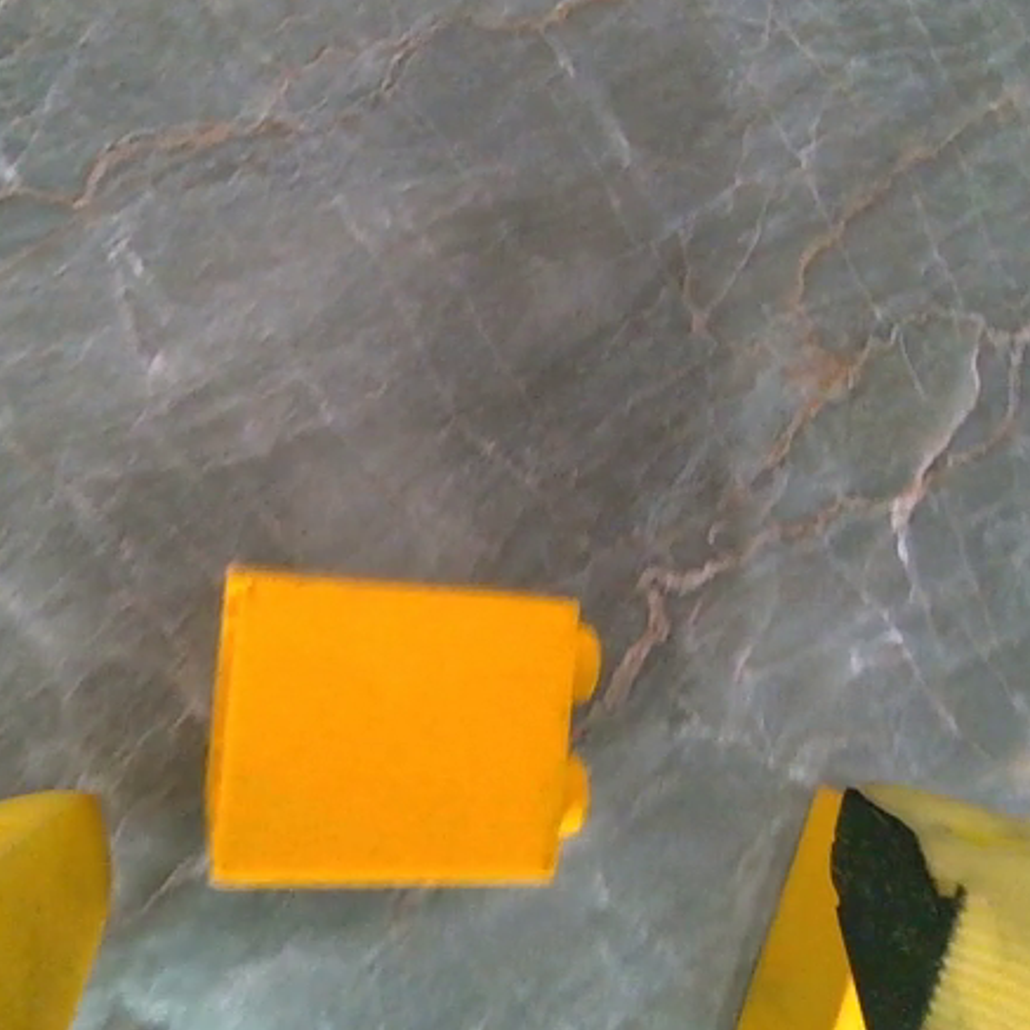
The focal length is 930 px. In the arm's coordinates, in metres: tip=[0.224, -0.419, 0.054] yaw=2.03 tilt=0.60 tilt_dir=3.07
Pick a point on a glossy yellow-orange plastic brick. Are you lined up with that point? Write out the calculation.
Glossy yellow-orange plastic brick: at (390, 750)
Spot straight below the gripper: (434, 814)
Gap right in the image ≈ -0.005 m
Gap up in the image ≈ 0.007 m
Image right, in the arm's axes = (cos(yaw), sin(yaw)) = (cos(2.03), sin(2.03)) = (-0.443, 0.896)
Image up, in the arm's axes = (-sin(yaw), cos(yaw)) = (-0.896, -0.443)
Move = gap right × image right + gap up × image up = -0.005 × (-0.443, 0.896) + 0.007 × (-0.896, -0.443) = (-0.004, -0.008) m
Goal = tip + move = (0.224, -0.419) + (-0.004, -0.008) = (0.220, -0.427) m
Length of the move = √((-0.004)² + (-0.008)²) = 0.009 m
Lined up (within 0.02 m)? 0.009 < 0.02, so yes
